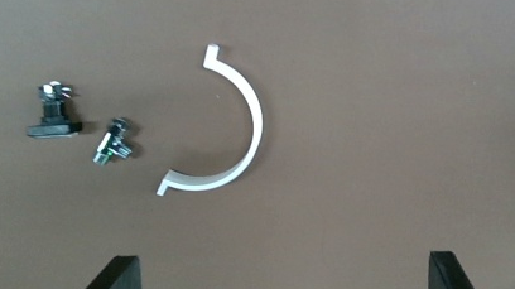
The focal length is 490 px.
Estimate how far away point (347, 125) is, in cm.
59.7
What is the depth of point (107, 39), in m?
0.582
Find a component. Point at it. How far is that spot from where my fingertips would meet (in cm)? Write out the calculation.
Where the fingertips would meet: pixel (287, 264), depth ≈ 16.4 cm
Component: pixel (54, 124), depth ≈ 58.5 cm
Ahead = object depth − fingertip depth = 58.5 − 16.4 = 42.1 cm
Right of the fingertips ≈ -30.6 cm
Down from the fingertips ≈ -0.9 cm
Straight-line distance = √(ahead² + right² + down²) = √(42.1² + (-30.6)² + (-0.9)²) = 52.1 cm
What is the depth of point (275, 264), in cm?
63.0
